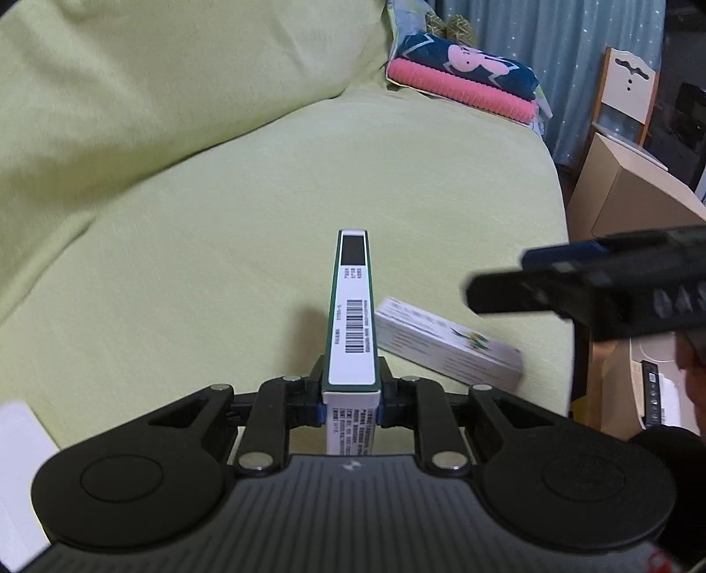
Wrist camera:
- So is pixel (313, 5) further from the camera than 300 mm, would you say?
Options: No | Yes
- Yes
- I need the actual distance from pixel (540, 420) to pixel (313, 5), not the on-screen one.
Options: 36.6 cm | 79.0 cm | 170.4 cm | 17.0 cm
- 79.0 cm
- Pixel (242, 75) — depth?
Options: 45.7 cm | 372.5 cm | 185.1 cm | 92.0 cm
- 45.7 cm
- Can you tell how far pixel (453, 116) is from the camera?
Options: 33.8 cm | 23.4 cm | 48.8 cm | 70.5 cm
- 70.5 cm
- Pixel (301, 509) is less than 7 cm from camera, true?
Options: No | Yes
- Yes
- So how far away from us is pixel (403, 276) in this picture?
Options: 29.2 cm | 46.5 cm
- 29.2 cm
